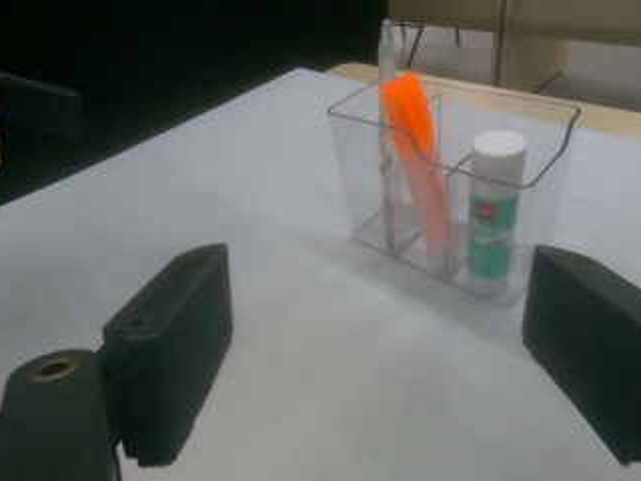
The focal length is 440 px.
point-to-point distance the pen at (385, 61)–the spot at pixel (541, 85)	206.0 centimetres
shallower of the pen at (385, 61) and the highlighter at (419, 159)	the highlighter
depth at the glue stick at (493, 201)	21.5 centimetres
